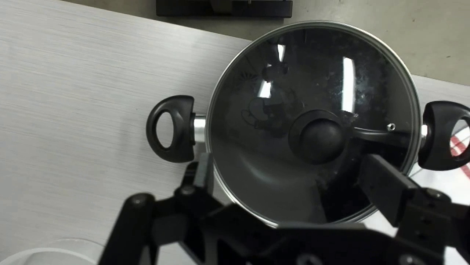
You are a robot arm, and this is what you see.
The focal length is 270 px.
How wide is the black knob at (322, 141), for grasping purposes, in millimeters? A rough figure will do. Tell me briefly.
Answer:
I'd say 44 mm.
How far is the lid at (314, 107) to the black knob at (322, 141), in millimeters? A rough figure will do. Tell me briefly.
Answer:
~46 mm
